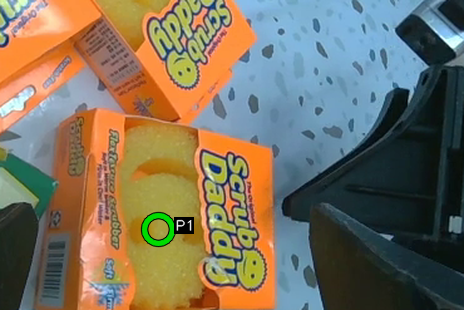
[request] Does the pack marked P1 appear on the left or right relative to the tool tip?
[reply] left
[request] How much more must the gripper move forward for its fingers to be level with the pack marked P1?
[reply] 2.1 inches
